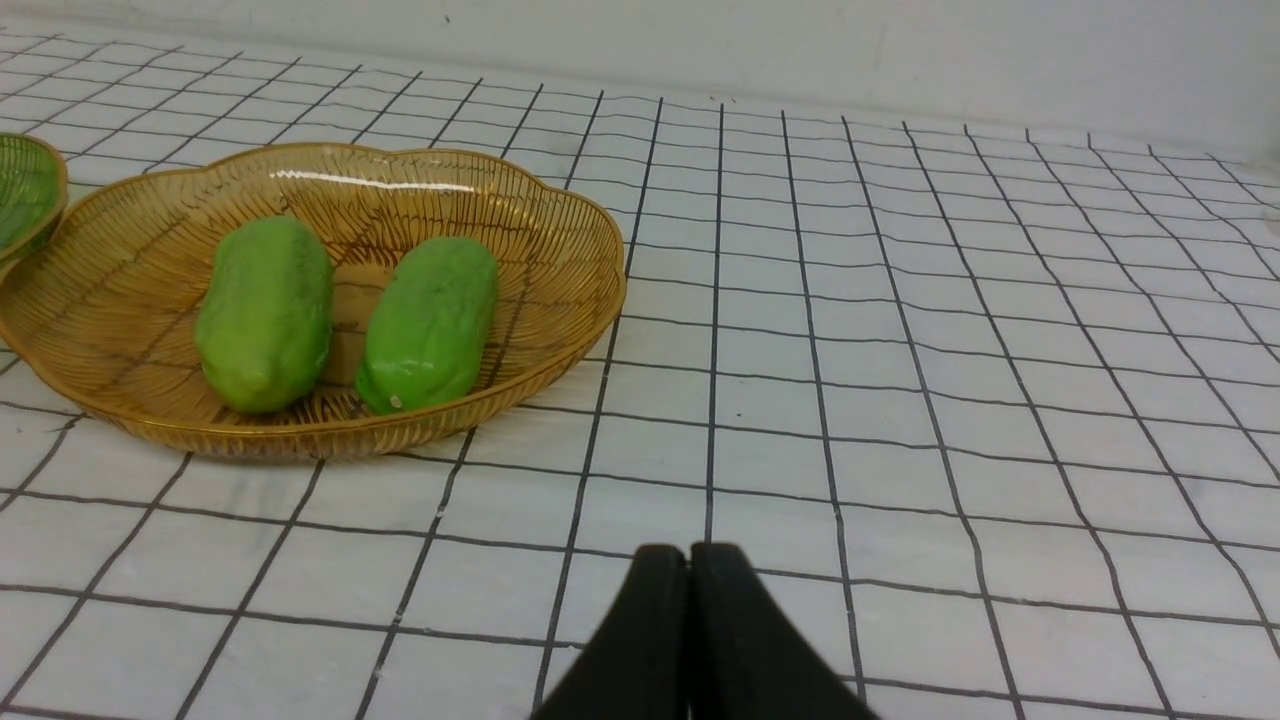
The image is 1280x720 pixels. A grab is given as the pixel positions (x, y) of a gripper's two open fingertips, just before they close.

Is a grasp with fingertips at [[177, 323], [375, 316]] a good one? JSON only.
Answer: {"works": true}

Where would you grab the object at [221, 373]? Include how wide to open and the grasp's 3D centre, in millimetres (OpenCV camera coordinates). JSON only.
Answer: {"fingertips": [[186, 344], [361, 336]], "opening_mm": 66, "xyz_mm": [-157, -15, 372]}

